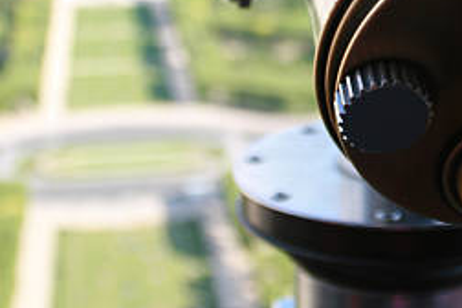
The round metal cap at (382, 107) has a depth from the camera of 76.4 centimeters.
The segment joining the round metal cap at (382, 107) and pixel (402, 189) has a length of 6.5 centimeters.
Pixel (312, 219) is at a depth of 91.9 centimeters.
